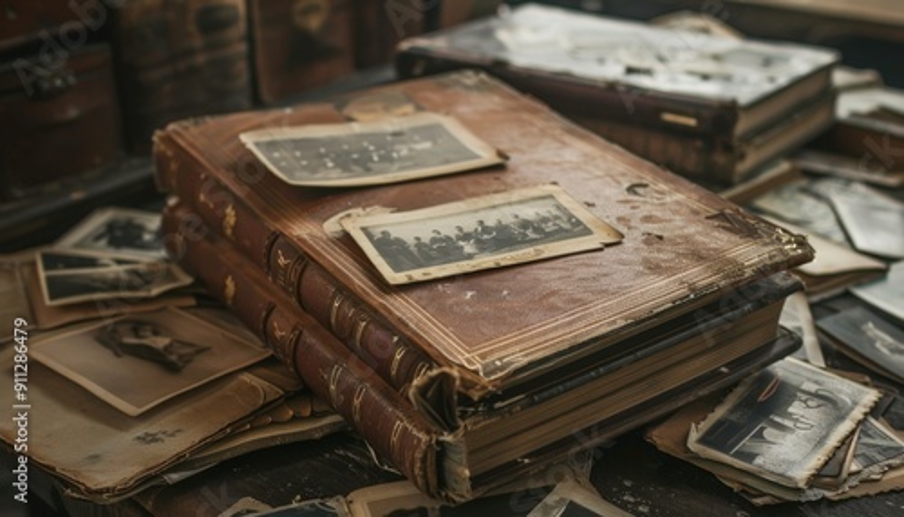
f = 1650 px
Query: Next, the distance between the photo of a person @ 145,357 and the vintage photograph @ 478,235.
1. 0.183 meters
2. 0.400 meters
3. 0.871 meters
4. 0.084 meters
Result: 1
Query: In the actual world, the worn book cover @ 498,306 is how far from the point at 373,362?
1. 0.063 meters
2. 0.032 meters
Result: 1
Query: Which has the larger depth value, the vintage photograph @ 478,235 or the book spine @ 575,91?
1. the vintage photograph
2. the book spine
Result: 2
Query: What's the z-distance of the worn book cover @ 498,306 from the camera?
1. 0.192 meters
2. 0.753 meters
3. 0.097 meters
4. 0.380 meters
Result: 2
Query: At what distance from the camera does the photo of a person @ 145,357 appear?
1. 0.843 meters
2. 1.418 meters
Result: 1
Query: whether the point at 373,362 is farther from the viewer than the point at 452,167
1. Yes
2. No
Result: 2
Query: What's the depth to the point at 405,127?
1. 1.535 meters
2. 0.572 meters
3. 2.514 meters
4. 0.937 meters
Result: 4
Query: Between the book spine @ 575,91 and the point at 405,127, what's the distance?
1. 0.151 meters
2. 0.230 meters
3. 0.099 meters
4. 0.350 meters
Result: 1
